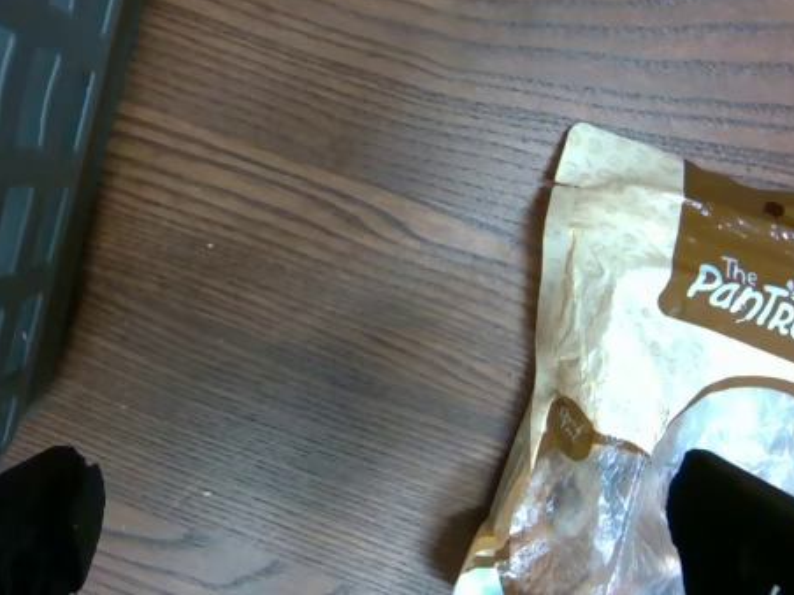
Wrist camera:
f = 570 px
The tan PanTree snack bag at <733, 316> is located 6.4 in from the end effector's fingertips.
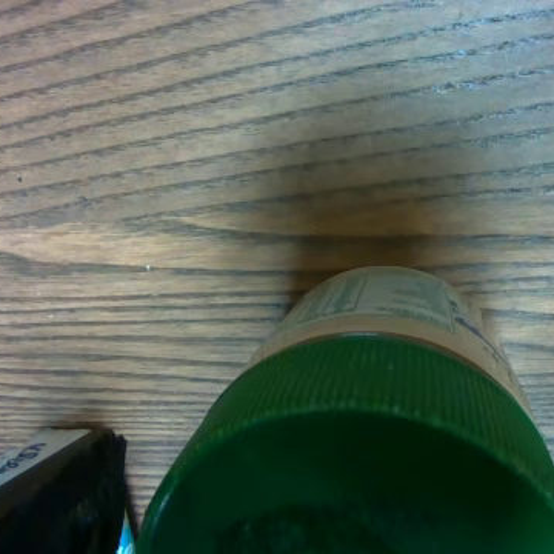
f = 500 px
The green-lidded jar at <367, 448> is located 1.3 in from the end effector's fingertips.
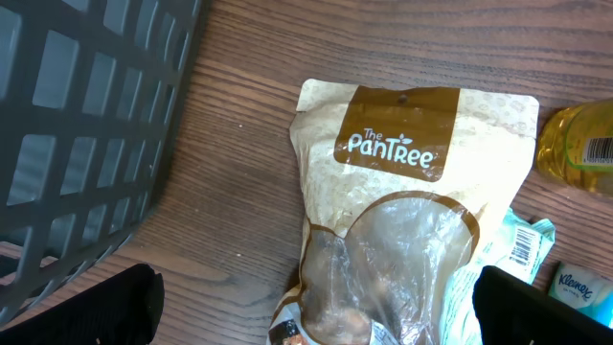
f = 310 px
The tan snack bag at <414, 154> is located 5.1 in from the end effector's fingertips.
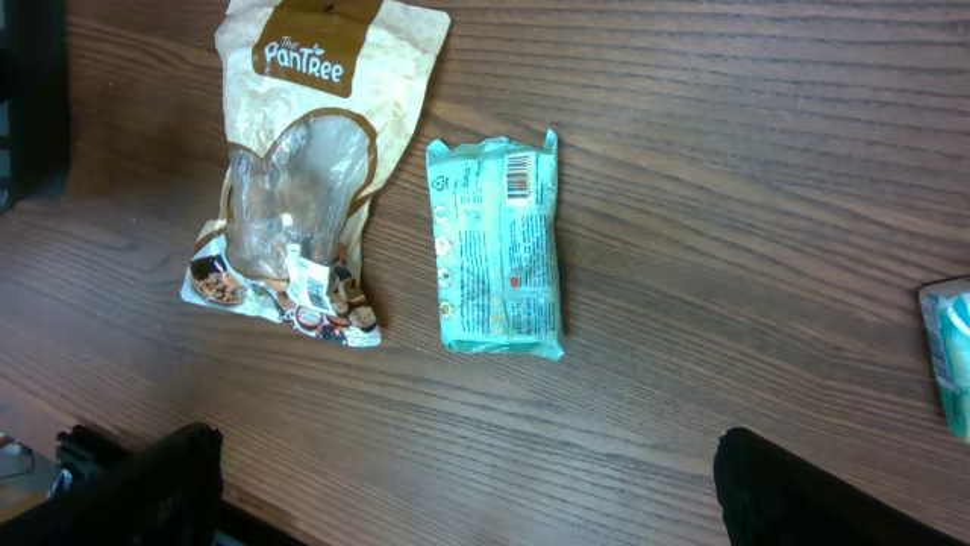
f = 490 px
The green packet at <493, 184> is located 7.7 in from the end effector's fingertips.
